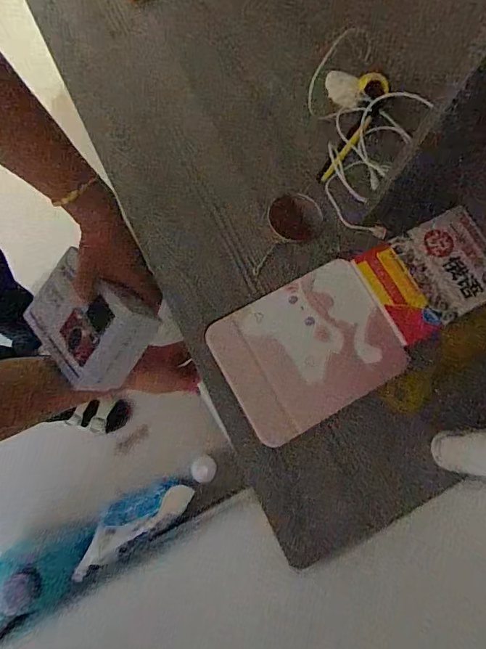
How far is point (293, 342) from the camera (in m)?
0.483
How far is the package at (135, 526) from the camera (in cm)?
90.2
